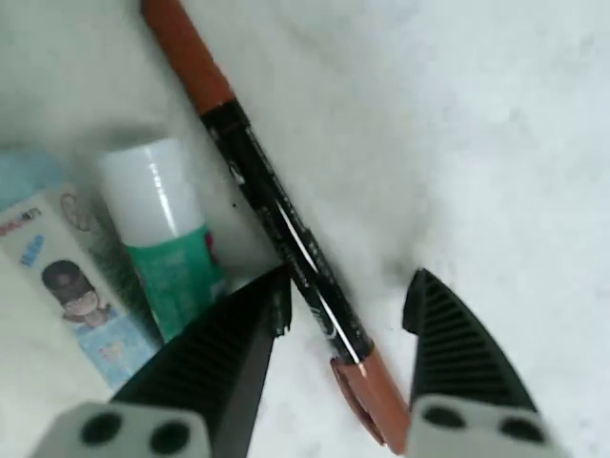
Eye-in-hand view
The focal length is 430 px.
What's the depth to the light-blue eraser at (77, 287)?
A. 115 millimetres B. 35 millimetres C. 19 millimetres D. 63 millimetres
A
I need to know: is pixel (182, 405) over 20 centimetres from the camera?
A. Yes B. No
B
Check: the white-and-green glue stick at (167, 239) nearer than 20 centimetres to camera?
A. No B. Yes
B
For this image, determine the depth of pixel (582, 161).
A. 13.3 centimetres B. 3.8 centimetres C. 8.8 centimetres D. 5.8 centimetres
A
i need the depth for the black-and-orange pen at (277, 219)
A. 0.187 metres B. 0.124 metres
B
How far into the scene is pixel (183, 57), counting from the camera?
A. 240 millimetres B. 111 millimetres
B
